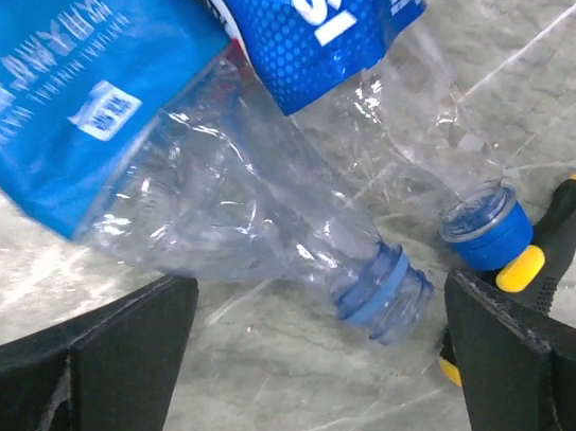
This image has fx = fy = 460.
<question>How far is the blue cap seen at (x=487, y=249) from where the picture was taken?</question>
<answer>174 mm</answer>
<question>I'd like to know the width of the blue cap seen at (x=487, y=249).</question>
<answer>29 mm</answer>
